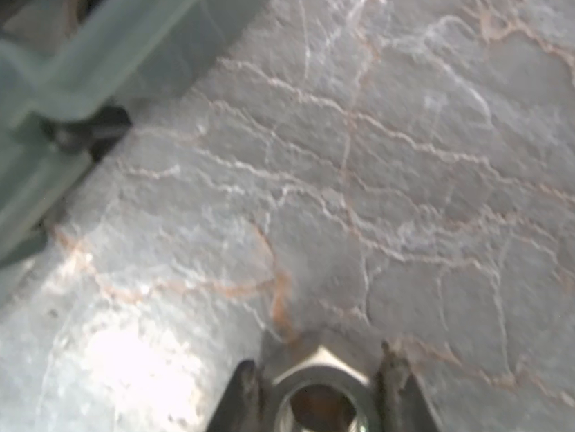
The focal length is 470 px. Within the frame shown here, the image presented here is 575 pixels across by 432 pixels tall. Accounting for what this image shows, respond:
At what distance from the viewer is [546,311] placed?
0.10 metres

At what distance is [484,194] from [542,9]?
0.04 metres

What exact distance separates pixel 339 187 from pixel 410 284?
0.95 inches

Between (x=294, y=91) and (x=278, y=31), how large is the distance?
0.041 feet

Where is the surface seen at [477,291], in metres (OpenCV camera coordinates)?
(0.041, 0.014, 0.101)

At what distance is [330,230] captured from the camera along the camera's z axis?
10.2 cm

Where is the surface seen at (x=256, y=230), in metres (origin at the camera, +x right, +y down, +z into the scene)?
(-0.006, 0.002, 0.104)

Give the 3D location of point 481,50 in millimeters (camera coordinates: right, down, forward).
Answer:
(41, -33, 92)

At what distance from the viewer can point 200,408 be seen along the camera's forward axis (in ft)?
0.37

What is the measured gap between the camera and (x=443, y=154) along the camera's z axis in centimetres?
9.7

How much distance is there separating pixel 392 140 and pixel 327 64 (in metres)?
0.02

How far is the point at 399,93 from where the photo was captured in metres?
0.10

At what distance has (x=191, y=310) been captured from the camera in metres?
0.11

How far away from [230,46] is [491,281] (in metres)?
0.07

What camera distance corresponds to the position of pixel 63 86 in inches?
2.17

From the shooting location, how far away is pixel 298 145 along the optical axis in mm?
100

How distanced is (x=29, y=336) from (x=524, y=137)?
0.11 metres

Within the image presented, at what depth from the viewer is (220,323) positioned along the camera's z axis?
0.11 metres
